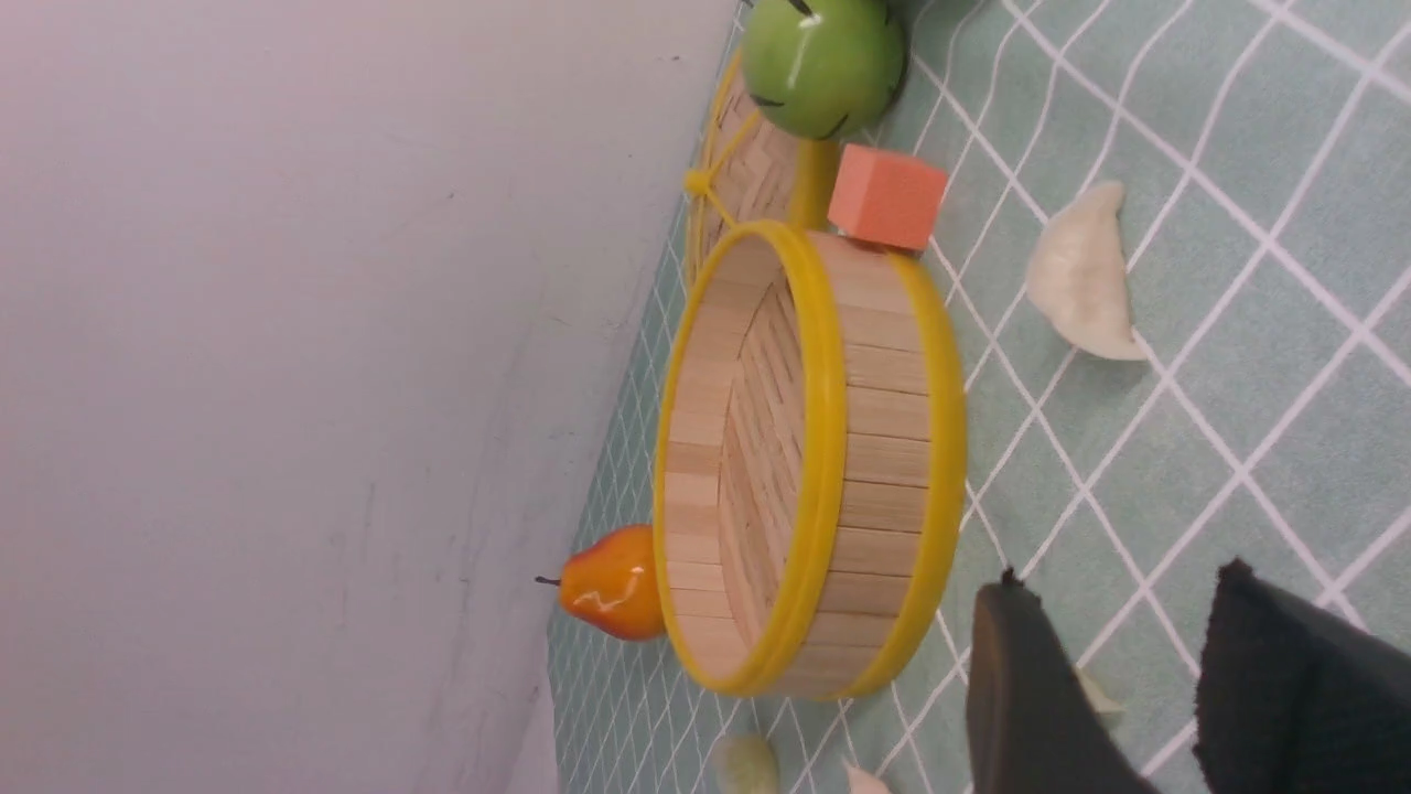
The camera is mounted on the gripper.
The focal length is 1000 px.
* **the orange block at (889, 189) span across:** 2 inches.
